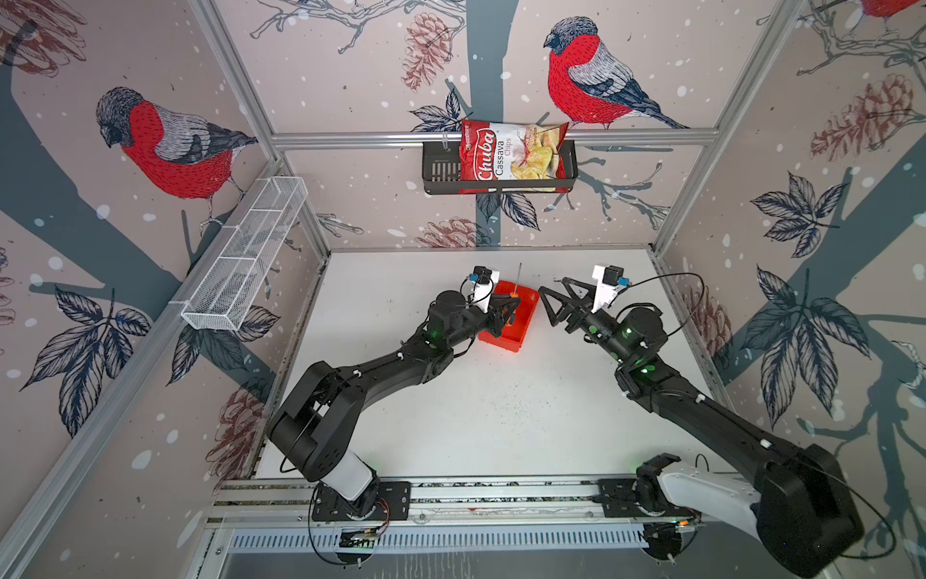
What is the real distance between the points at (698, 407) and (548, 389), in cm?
42.3
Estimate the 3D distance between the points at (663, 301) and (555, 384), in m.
0.470
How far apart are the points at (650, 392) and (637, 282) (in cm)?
18.6
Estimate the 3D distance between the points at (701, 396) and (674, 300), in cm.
68.6
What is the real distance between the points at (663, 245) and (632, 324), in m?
0.791
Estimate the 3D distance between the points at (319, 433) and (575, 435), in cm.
62.3
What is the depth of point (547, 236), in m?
1.250
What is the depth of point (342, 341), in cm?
100.9
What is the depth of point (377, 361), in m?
0.561
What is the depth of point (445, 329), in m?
0.653
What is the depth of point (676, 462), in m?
0.655
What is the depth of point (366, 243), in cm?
125.4
